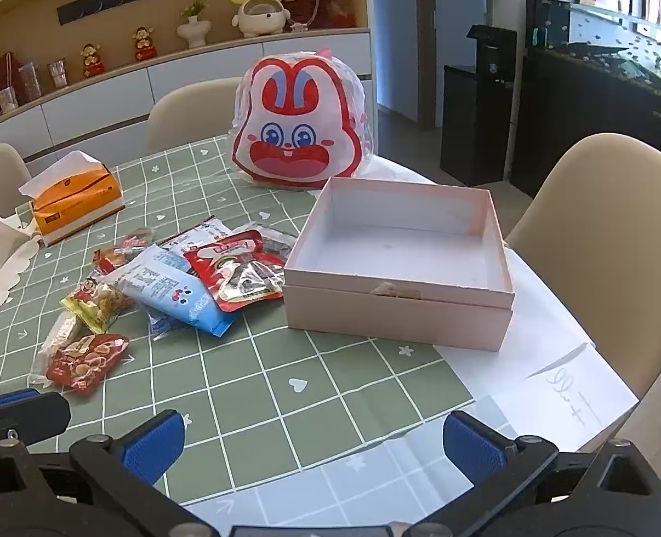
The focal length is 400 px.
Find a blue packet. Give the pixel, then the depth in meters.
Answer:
(174,289), 0.392 meters

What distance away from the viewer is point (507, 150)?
2.385 m

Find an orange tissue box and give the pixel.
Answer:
(76, 196)

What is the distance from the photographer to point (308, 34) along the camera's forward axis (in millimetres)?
1368

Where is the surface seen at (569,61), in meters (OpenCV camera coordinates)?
(1.253, -1.126, 1.679)

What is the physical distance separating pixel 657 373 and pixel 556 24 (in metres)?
2.151

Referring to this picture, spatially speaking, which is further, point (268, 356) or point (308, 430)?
point (268, 356)

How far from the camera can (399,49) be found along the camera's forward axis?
3000mm

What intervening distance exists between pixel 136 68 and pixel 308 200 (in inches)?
43.65

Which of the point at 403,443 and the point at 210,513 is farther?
the point at 403,443

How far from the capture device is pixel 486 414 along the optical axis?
0.294 m

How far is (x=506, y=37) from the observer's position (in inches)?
76.41

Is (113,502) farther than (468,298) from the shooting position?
No

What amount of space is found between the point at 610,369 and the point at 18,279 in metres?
0.771

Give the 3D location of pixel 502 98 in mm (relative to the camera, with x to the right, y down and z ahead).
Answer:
(1031, -1042, 2165)

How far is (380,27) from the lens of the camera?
2.917m

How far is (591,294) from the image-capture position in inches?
24.74

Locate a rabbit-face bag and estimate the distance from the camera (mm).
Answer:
(297, 132), 574 mm

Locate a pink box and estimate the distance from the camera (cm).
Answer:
(393, 313), 35.0 cm

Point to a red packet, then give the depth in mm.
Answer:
(87,360), 336 mm

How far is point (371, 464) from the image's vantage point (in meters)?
0.267

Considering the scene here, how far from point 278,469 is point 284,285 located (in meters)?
0.157
